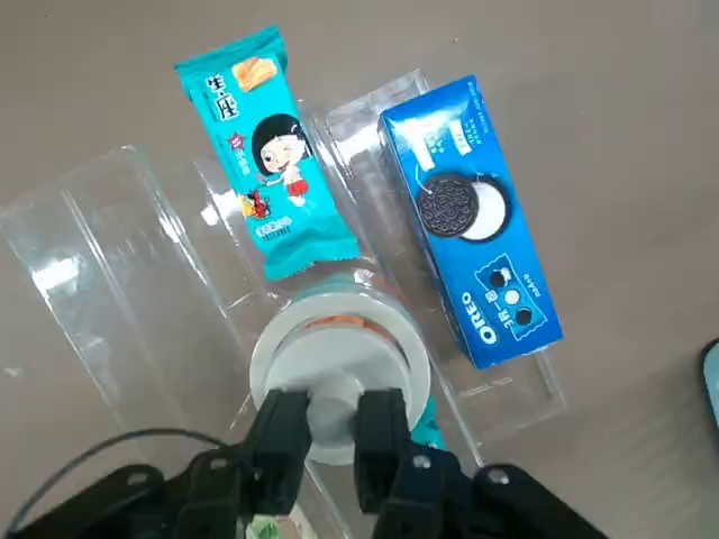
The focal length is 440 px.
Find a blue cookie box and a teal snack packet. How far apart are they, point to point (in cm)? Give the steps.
Blue cookie box: pixel (483, 313), depth ≈ 27.5 cm
Teal snack packet: pixel (236, 83), depth ≈ 21.6 cm
Offset across the image ≈ 18.4 cm
Depth offset = 27.5 - 21.6 = 5.9 cm
Distance = sqrt(offset across the image^2 + depth offset^2) = sqrt(18.4^2 + 5.9^2) = 19.3 cm
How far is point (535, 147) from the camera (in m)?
0.345
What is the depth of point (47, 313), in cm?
35.9
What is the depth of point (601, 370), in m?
0.374
